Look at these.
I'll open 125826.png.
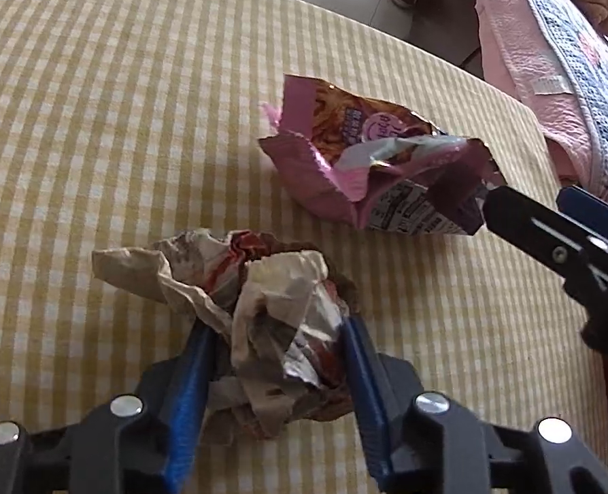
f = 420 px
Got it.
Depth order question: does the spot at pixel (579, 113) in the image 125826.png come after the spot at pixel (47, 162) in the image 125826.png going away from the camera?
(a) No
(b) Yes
(b)
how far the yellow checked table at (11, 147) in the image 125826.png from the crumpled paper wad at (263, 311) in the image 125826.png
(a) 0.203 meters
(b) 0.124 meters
(b)
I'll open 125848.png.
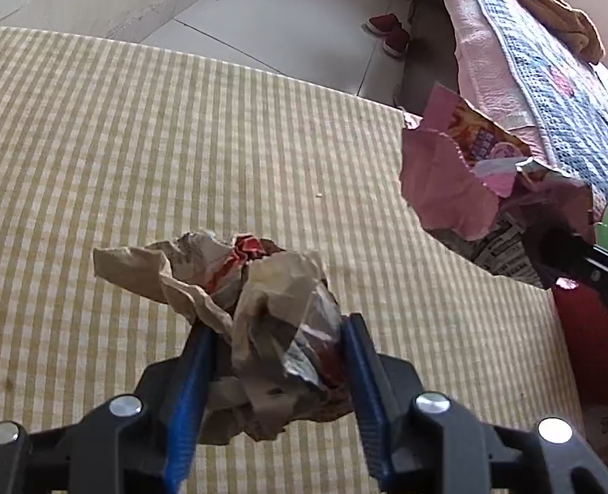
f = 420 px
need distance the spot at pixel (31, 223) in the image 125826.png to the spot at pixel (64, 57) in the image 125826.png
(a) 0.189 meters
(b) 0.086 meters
(b)
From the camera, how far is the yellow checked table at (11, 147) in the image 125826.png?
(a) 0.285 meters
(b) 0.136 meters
(b)
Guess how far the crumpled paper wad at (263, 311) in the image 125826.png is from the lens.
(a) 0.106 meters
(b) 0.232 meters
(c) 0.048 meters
(a)
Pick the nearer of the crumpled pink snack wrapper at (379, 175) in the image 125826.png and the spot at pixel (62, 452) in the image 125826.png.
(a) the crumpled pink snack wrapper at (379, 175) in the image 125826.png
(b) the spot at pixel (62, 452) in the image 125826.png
(b)
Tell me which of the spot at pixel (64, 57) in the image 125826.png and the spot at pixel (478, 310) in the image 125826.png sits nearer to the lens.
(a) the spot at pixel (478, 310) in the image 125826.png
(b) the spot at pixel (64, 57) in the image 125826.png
(b)
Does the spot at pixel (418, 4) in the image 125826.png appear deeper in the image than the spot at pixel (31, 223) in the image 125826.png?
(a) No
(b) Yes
(b)
